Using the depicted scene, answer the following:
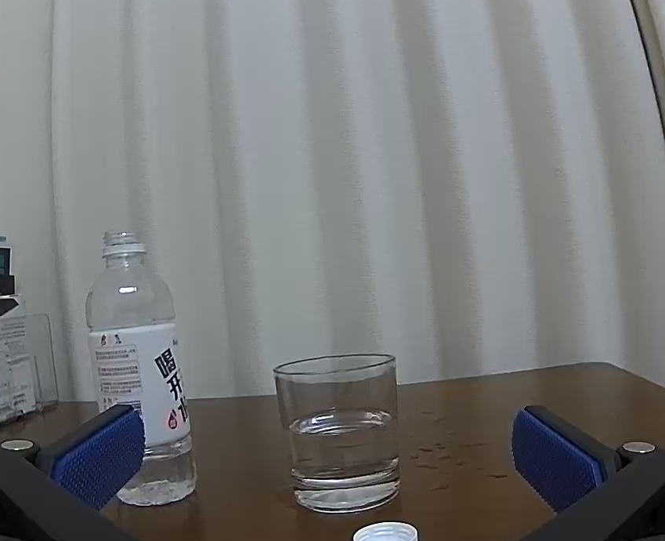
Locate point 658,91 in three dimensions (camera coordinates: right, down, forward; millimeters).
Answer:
(429, -235, 661)

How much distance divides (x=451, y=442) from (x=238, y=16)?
2.063 feet

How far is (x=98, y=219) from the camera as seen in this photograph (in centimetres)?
77.2

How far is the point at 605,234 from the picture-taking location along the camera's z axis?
694 mm

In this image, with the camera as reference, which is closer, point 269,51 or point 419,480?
point 419,480

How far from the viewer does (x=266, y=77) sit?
0.76 meters

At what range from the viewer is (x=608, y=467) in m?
0.08

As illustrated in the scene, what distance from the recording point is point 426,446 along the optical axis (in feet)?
1.37

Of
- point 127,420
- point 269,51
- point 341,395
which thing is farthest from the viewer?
point 269,51

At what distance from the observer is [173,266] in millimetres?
760

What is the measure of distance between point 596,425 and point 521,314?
330 mm

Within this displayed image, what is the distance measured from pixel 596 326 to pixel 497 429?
0.32m

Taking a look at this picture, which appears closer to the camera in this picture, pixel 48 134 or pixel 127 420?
pixel 127 420

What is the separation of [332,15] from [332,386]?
1.935ft

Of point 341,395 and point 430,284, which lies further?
point 430,284

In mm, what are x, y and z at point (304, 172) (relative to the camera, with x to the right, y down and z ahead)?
(-37, -127, 761)

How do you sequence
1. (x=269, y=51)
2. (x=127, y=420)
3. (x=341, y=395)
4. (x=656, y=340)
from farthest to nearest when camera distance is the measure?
(x=269, y=51)
(x=656, y=340)
(x=341, y=395)
(x=127, y=420)

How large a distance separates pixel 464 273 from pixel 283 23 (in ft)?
1.37

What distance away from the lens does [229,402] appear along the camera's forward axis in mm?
677

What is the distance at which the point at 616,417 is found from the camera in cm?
39.5

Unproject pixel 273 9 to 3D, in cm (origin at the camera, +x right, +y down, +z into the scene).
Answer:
(-8.2, -36.3, 76.1)

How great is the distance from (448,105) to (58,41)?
0.58 metres

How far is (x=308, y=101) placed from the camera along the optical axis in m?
0.76
